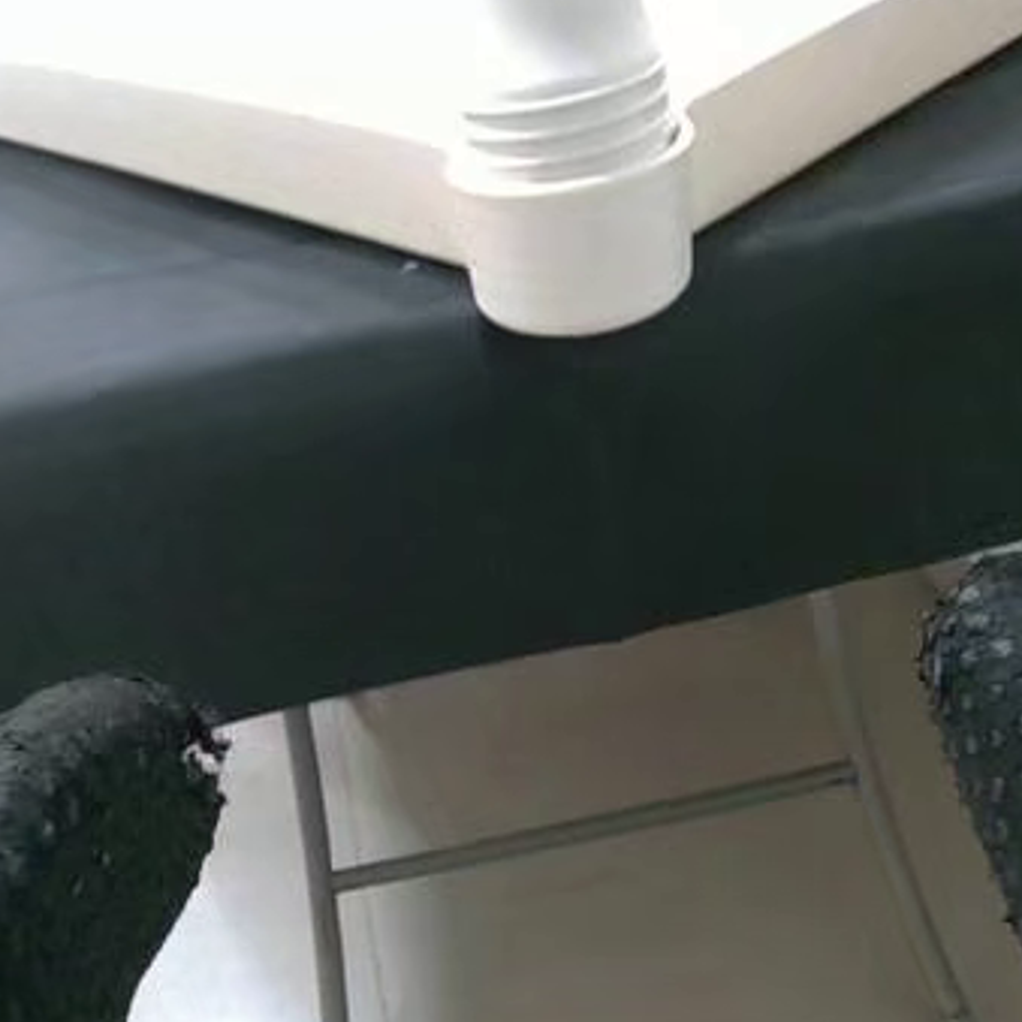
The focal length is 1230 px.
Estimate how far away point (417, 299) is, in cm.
28.1
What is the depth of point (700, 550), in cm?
28.9
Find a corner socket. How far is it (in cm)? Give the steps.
Position in the image: (571, 188)
Endpoints: (469, 258), (692, 219)
Apparent size = √((692 − 469)² + (258 − 219)²) = 226 px
Real size ≈ 4.7 cm
Depth = focal length × real size / apparent size = 1230 × 4.7 / 226 = 25.6 cm
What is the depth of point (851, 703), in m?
0.881
